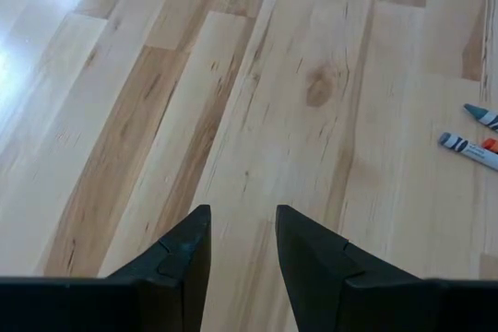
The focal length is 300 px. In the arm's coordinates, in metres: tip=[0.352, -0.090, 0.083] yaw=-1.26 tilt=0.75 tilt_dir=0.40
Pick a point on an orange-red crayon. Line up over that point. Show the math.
Orange-red crayon: pixel (492, 146)
Spot straight below the gripper: (247, 251)
Gap right in the picture ≈ 0.166 m
Gap up in the picture ≈ 0.064 m
Picture right, in the arm's axes = (cos(yaw), sin(yaw)) = (cos(-1.26), sin(-1.26)) = (0.306, -0.952)
Picture up, in the arm's axes = (-sin(yaw), cos(yaw)) = (0.952, 0.306)
Move = gap right * picture right + gap up * picture up = 0.166 * (0.306, -0.952) + 0.064 * (0.952, 0.306) = (0.112, -0.138) m
Target = tip + move = (0.352, -0.090) + (0.112, -0.138) = (0.464, -0.228) m
Length of the move = sqrt(0.112^2 + (-0.138)^2) = 0.178 m
Lined up before the move (within 0.02 m)? 0.178 >= 0.02, so no
